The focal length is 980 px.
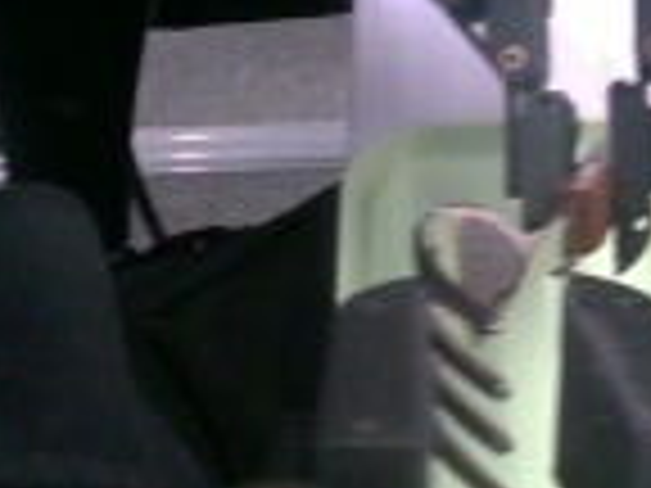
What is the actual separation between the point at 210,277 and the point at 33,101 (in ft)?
0.482

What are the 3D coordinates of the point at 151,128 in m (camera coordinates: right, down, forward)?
(-0.278, -0.185, 1.642)

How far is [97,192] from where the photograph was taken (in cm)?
54.0

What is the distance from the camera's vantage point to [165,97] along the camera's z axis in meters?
1.694

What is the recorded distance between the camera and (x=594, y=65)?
0.410m

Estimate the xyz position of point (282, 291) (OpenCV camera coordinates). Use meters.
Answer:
(-0.017, 0.020, 0.413)

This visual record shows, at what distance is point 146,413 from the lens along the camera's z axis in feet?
0.921

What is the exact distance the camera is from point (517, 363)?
29.7 centimetres

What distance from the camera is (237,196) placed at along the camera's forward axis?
4.966 feet

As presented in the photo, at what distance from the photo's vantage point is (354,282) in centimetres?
32.4

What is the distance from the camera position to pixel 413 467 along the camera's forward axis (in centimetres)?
7.6

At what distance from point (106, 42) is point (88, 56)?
11mm

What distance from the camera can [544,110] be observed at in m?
0.208

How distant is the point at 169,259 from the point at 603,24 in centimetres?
22.2

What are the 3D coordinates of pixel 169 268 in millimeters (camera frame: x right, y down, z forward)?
(-68, 12, 442)
